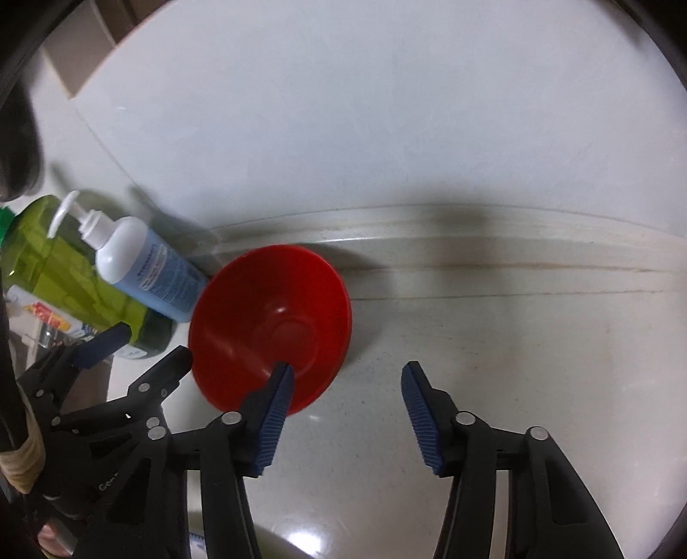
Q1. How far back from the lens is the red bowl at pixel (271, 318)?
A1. Approximately 19.9 centimetres

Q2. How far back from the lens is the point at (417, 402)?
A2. Approximately 9.3 centimetres

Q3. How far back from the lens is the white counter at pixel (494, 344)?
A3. Approximately 17.4 centimetres

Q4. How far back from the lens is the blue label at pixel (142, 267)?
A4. Approximately 15.2 centimetres

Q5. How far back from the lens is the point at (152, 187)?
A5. Approximately 15.2 centimetres

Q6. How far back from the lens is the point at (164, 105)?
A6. Approximately 9.4 centimetres

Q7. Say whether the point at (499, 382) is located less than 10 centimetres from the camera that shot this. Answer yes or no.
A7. No

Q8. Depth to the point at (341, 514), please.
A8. Approximately 14.1 centimetres

